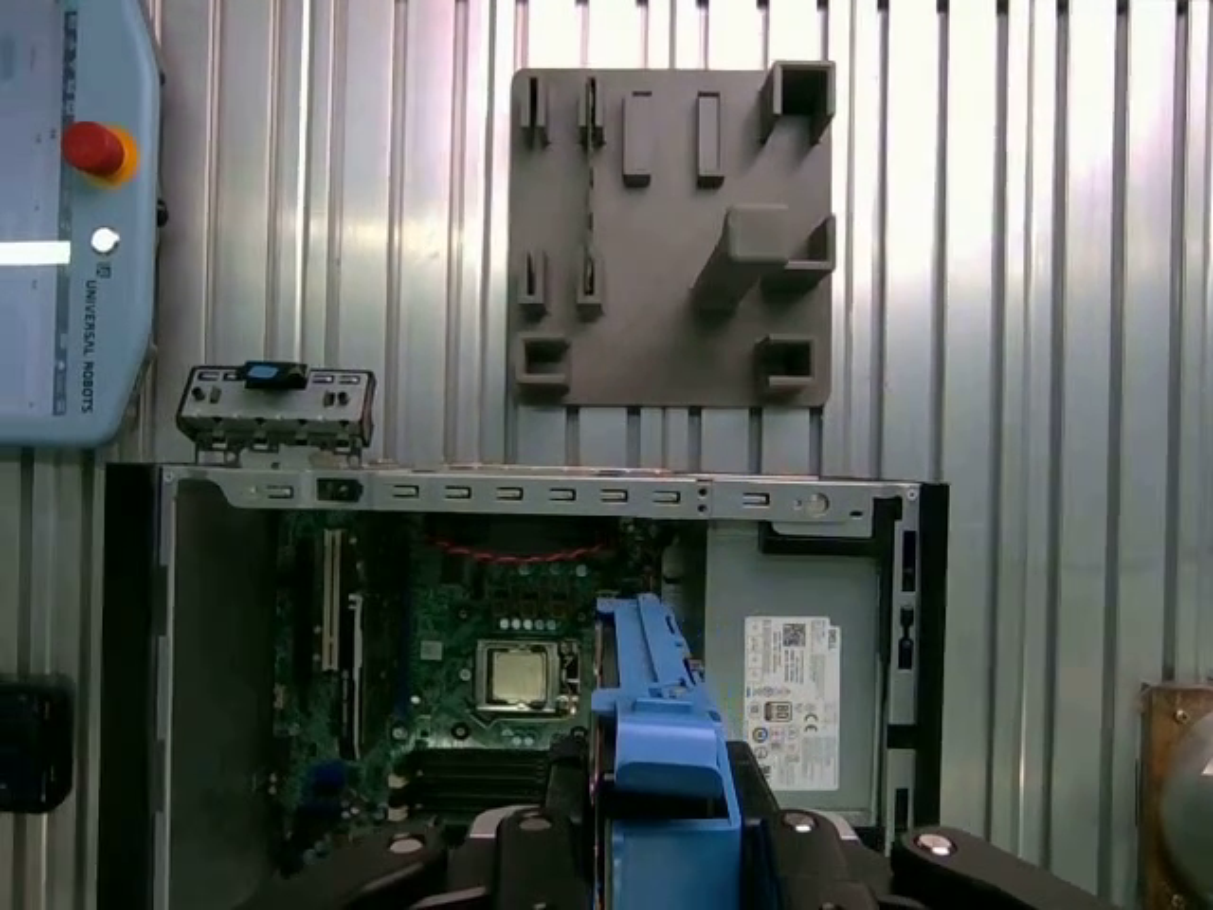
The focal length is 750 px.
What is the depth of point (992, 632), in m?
0.494
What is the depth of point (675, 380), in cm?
48.3
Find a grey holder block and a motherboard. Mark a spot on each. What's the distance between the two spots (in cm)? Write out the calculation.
Grey holder block: at (671, 217), depth ≈ 48.0 cm
Motherboard: at (436, 636), depth ≈ 47.1 cm
Gap in the image plane ≈ 30.5 cm
Depth gap = 48.0 − 47.1 = 0.9 cm
Distance = √(gap in the image plane² + depth gap²) = √(30.5² + 0.9²) = 30.5 cm
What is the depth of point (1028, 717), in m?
0.494
